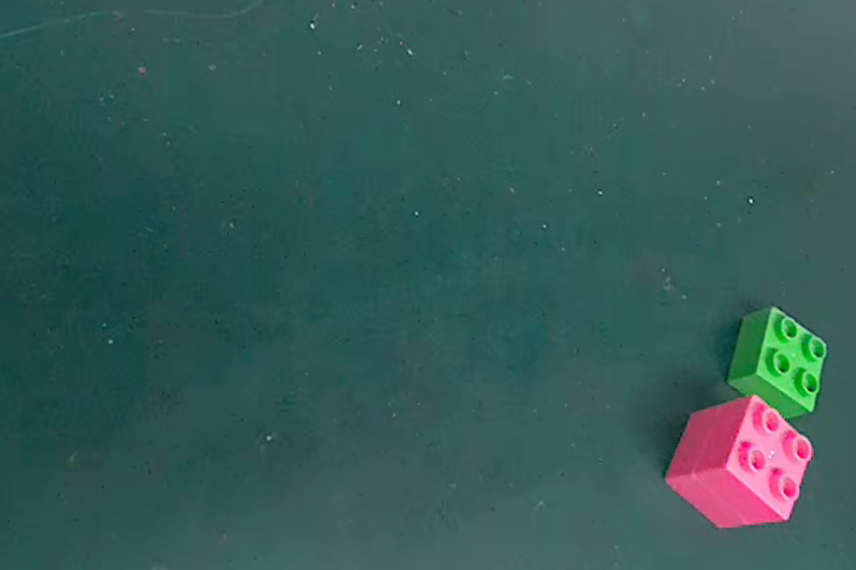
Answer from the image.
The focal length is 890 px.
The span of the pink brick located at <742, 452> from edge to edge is 4.5 centimetres.
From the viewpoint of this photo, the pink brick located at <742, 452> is 31.5 centimetres away.
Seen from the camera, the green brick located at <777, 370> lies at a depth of 35.6 centimetres.
